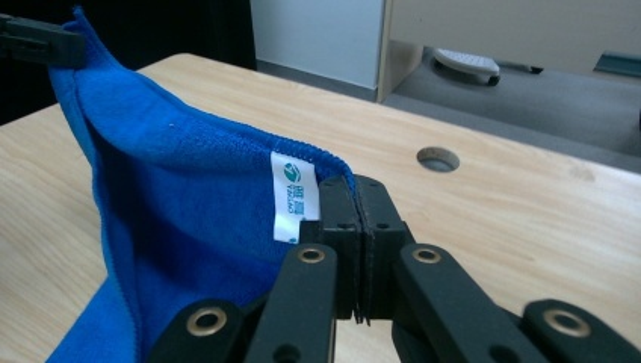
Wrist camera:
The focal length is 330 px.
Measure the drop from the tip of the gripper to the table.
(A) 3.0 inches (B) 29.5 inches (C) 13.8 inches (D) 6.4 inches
(D)
